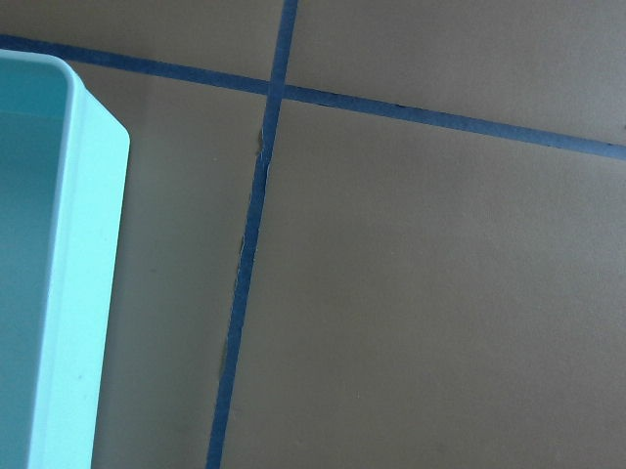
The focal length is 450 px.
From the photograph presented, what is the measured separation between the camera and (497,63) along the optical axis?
0.326 meters

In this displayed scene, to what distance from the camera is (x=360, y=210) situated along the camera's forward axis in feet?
1.055

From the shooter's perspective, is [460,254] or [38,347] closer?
[38,347]

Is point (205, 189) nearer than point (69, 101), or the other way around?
point (69, 101)

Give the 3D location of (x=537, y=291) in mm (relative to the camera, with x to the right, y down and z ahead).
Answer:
(162, 43, 329)

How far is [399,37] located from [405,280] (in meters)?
0.174

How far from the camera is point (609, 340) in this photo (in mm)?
332

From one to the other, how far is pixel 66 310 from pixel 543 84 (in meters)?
0.342

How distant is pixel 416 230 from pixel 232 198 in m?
0.132

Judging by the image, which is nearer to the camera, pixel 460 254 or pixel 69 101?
pixel 69 101

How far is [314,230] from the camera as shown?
320 mm

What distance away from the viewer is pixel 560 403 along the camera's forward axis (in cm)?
33.1

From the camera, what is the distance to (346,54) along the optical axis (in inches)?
12.60

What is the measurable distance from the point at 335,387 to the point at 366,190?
142mm

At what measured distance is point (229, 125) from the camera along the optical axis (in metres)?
0.316

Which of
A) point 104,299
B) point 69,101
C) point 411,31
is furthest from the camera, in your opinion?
point 411,31

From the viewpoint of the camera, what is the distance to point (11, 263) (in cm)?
30.6

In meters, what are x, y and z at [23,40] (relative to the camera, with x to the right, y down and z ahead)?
(-0.199, -0.132, 0.308)

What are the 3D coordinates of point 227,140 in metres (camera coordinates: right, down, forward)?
(-0.061, -0.065, 0.316)

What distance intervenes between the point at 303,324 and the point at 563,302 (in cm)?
19.1

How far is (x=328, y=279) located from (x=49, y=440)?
0.610ft

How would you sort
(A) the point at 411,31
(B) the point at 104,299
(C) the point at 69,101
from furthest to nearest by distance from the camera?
(A) the point at 411,31, (B) the point at 104,299, (C) the point at 69,101

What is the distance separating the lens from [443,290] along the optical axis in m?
0.325
